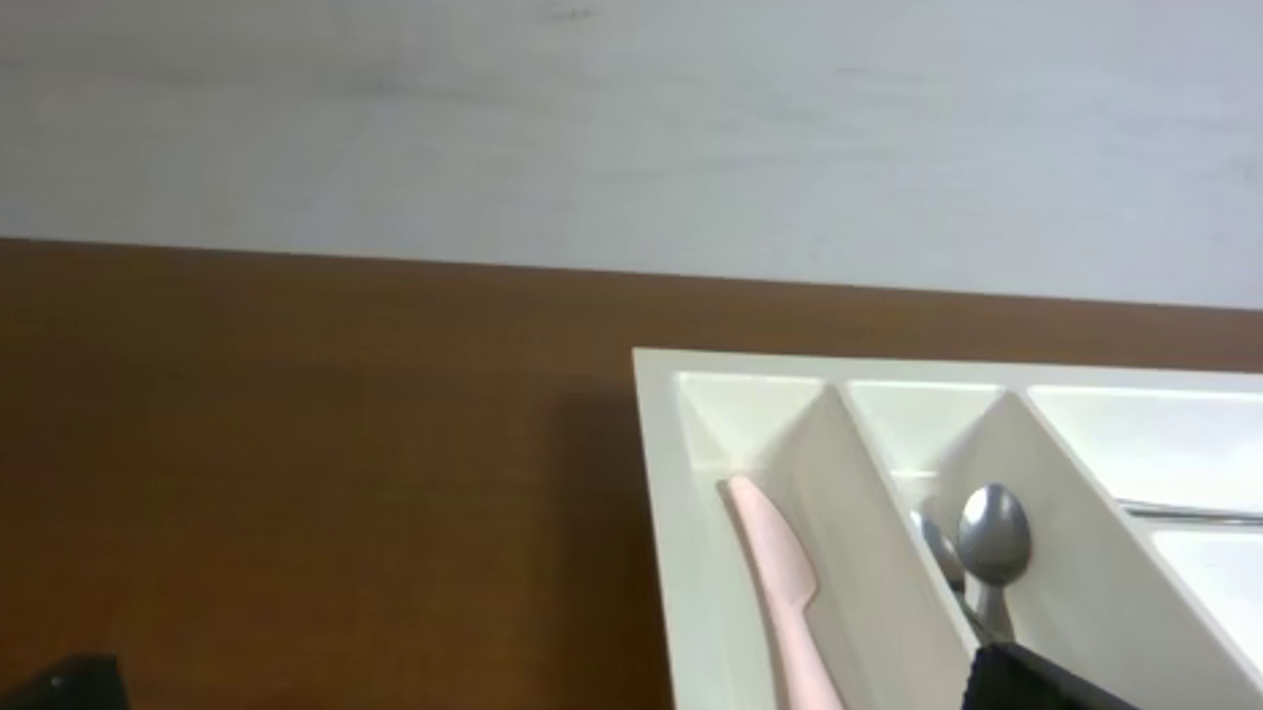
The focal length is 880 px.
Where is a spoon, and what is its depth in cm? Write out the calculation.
Position in the image: (993, 518)
Edges: (960, 560), (1028, 560)
Apparent span = 1028 - 960 = 68 px
Physical span ≈ 2.7 cm
Depth = focal length · physical span / apparent span = 880 · 2.7 / 68 = 34.9 cm
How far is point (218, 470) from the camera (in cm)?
41.2
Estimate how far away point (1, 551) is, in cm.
35.9
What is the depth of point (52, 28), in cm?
57.4
